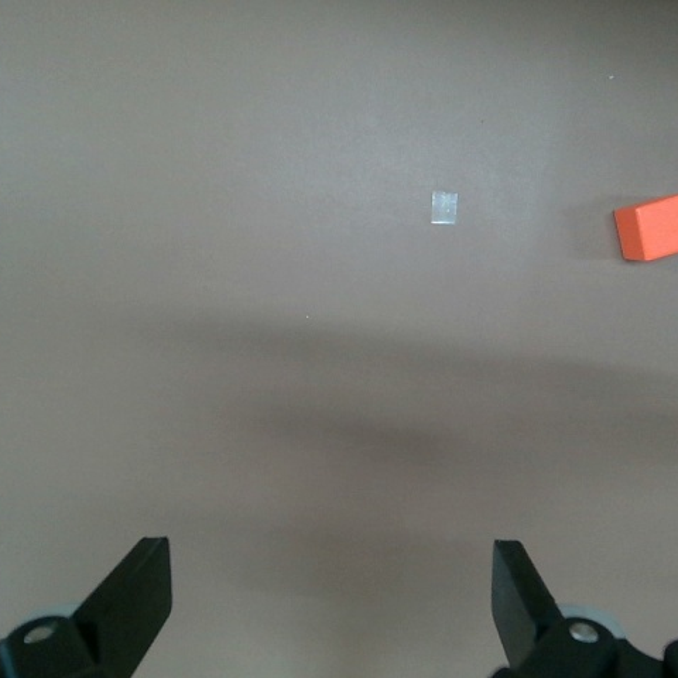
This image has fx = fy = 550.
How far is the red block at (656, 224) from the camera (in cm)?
49.1
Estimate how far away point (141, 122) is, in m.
0.509
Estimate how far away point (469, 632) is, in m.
0.614
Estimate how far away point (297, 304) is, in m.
0.544
